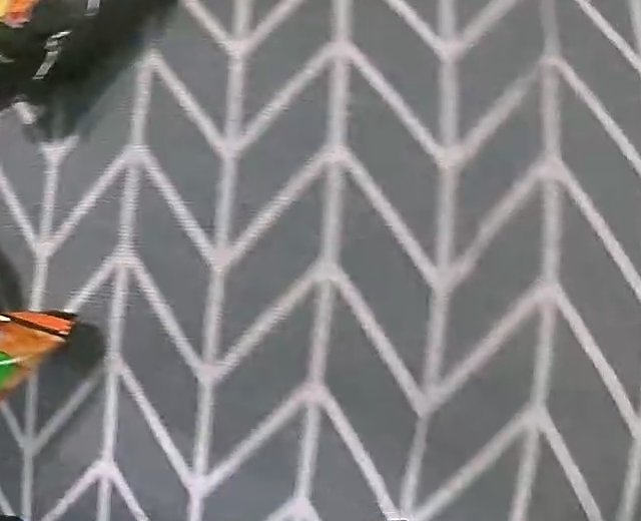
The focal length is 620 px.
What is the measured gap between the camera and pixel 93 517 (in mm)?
145

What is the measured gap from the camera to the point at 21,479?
150mm

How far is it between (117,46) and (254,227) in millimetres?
68

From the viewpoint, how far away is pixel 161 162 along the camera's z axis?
0.152 meters

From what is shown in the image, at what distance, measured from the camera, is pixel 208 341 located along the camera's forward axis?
0.474 feet

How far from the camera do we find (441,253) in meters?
0.136

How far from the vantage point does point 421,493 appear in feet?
0.429

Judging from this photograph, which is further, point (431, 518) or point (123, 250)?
point (123, 250)

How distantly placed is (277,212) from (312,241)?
1.1 centimetres

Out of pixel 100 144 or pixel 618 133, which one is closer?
pixel 618 133

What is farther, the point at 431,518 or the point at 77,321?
the point at 77,321

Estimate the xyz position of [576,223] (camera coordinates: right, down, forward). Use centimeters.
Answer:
(5.8, -1.0, 13.1)

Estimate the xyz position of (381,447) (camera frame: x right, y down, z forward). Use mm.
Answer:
(14, 41, 134)

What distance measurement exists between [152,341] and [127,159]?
48 mm

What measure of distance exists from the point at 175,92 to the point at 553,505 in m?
0.135

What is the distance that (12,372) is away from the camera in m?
0.139

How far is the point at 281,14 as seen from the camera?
0.493 feet

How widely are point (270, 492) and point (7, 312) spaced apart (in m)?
0.089

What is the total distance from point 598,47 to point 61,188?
0.472ft

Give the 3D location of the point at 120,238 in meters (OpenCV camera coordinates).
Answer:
(-0.051, -0.006, 0.152)

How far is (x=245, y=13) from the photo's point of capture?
0.500 ft
